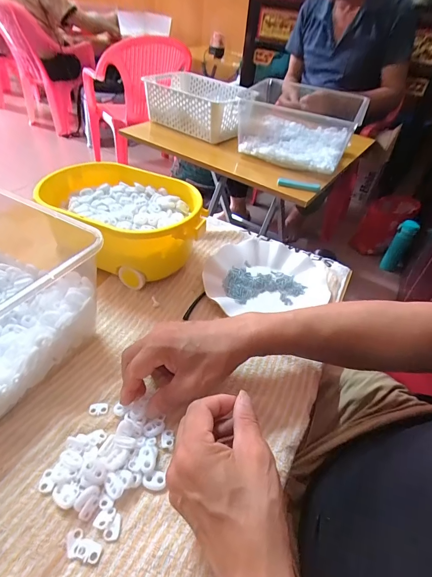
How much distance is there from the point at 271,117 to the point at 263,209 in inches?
27.35

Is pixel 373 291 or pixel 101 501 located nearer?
pixel 101 501

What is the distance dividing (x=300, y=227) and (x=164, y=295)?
1142 mm

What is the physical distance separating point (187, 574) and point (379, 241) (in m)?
1.493

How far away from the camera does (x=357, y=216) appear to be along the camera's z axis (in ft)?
4.739

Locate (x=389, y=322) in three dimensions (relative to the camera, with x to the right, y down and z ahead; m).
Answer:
(0.181, 0.035, 0.338)

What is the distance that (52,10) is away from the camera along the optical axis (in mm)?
1643

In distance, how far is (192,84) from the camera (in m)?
1.066

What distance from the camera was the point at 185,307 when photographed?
46.1 centimetres

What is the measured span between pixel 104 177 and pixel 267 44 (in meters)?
1.453

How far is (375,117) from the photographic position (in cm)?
131.8

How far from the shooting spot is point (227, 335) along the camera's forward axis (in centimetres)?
32.0

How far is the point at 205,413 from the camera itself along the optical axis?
0.840ft

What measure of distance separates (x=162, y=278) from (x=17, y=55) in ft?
7.185

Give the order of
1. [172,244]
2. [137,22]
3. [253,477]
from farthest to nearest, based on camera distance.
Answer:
[137,22] → [172,244] → [253,477]

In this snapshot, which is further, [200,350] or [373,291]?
[373,291]

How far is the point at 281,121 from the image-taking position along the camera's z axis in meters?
0.971

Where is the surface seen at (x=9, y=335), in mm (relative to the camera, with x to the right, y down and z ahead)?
(-235, 53, 371)

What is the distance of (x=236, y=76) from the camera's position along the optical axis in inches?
73.13

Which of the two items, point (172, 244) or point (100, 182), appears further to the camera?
point (100, 182)

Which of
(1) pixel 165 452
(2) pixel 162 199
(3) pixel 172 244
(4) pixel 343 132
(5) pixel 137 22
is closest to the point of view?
(1) pixel 165 452

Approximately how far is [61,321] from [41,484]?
147 millimetres

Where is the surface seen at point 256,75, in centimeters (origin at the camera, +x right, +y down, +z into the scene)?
(20.6, -108.1, 165.2)
